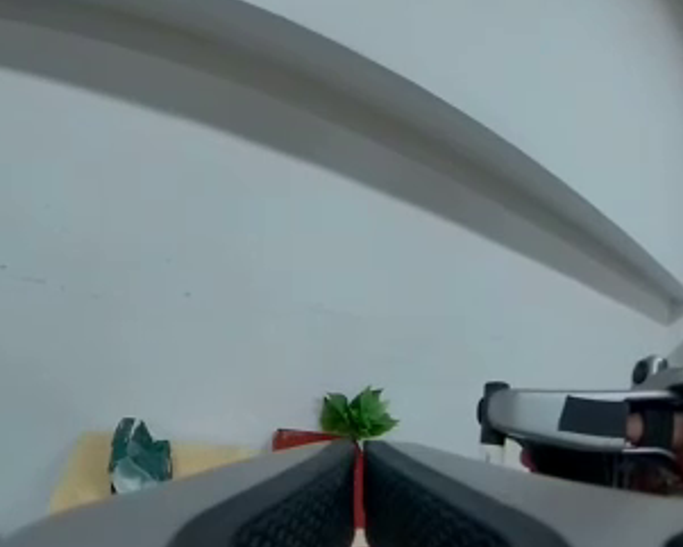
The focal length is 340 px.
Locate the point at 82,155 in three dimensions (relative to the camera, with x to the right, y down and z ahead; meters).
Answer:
(-0.454, -0.205, 0.505)

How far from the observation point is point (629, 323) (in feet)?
4.029

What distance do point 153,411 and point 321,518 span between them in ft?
2.115

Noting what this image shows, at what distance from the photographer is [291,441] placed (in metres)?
0.646

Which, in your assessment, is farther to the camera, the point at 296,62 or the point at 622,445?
the point at 296,62

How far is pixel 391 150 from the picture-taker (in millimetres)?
717

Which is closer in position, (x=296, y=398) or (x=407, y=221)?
(x=296, y=398)

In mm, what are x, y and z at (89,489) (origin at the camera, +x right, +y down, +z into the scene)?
(-380, 322, 401)

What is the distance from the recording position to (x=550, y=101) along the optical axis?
0.674 meters

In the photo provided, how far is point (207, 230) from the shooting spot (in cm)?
60.1

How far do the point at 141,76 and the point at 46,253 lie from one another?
35.7 centimetres

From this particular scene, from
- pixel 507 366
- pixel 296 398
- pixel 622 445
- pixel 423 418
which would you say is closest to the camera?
pixel 622 445

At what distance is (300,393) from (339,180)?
452 millimetres

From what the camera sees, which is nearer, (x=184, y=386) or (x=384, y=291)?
(x=184, y=386)

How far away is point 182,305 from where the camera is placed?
23.54 inches

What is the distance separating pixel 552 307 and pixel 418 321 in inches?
20.81

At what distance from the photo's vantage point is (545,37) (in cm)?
66.0

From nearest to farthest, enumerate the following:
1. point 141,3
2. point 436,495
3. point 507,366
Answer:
point 436,495
point 141,3
point 507,366

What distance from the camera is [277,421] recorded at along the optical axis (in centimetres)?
68.5

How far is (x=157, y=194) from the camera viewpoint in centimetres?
56.2

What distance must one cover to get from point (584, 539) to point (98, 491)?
61.1 cm

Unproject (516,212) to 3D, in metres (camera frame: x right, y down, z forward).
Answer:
(0.484, -0.171, 0.875)

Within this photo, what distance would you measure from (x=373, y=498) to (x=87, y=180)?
659mm
